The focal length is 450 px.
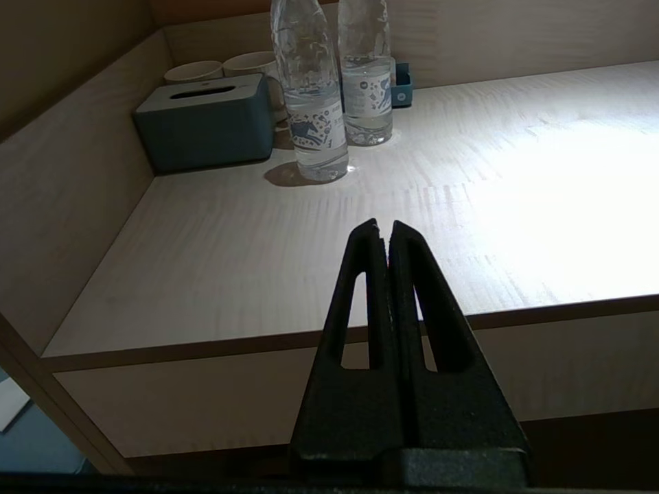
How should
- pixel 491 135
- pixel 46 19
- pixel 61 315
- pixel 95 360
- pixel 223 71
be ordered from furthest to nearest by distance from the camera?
pixel 223 71
pixel 491 135
pixel 46 19
pixel 61 315
pixel 95 360

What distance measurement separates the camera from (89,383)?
0.393m

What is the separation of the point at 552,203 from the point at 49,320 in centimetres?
49.5

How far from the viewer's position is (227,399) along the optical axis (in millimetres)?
408

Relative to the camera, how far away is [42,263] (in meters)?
0.400

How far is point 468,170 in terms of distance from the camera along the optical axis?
0.525 meters

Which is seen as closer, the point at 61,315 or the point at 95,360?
the point at 95,360

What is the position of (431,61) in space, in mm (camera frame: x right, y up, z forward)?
(168, 306, 733)

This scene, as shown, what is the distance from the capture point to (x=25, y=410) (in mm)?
591

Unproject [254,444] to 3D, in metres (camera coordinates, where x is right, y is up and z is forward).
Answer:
(-0.077, -0.201, 0.454)

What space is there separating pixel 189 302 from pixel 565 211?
378 millimetres

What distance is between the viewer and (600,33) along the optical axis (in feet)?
2.317

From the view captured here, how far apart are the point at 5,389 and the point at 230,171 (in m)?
0.429

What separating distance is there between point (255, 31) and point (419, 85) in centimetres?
28.3

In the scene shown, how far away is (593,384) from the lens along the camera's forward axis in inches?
16.17

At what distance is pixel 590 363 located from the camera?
15.41 inches

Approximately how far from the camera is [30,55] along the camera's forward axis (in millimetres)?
431

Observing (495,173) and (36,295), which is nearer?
(36,295)

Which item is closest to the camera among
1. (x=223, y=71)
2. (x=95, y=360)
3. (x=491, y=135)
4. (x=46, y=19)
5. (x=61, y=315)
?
(x=95, y=360)

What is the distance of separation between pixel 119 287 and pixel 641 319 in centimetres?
47.2

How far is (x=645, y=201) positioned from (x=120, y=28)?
26.33 inches

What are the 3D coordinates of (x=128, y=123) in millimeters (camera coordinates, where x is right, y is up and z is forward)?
(-252, 156, 569)

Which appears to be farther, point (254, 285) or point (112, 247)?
point (112, 247)
